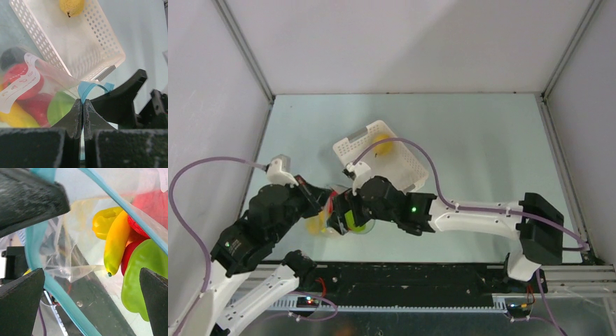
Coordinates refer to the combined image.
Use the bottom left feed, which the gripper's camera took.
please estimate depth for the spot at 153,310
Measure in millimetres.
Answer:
114 mm
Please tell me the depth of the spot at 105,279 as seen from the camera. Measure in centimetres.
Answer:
34.1 cm
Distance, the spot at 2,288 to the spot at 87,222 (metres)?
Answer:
0.307 m
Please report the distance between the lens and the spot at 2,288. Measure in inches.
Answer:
3.9 in
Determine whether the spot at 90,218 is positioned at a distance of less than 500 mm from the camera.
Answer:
Yes
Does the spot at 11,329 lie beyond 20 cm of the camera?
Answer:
No
